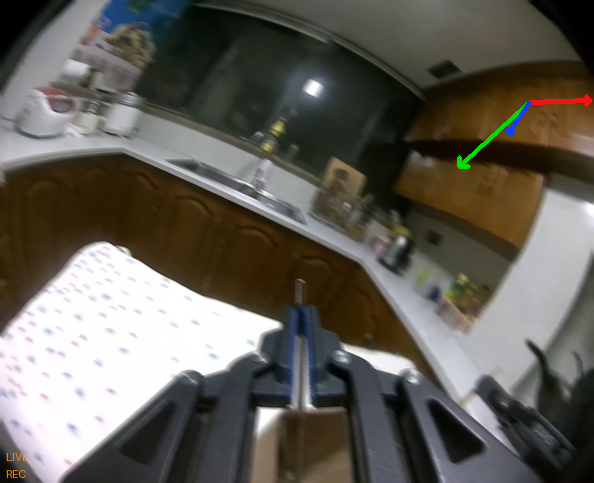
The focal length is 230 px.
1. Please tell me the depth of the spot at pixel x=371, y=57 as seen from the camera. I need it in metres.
1.26
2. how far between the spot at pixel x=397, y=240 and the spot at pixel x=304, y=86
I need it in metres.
1.29
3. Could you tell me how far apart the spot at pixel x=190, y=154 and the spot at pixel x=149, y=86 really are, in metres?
0.88
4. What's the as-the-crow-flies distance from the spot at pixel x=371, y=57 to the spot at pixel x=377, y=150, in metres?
0.79
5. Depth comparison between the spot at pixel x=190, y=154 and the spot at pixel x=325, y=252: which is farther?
spot at pixel x=190, y=154
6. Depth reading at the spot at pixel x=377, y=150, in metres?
1.56
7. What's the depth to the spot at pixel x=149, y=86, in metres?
1.34
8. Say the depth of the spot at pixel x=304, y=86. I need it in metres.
1.44
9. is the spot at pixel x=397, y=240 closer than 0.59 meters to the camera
Nope
